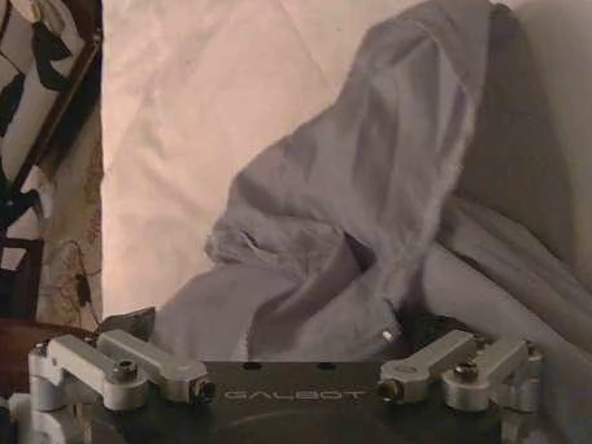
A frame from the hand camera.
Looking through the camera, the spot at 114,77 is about 778 millimetres away.
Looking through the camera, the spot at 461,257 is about 206 millimetres away.
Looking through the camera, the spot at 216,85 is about 476 millimetres away.
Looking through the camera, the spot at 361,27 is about 355 millimetres away.
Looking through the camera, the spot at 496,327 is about 187 millimetres away.
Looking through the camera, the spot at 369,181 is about 244 millimetres away.
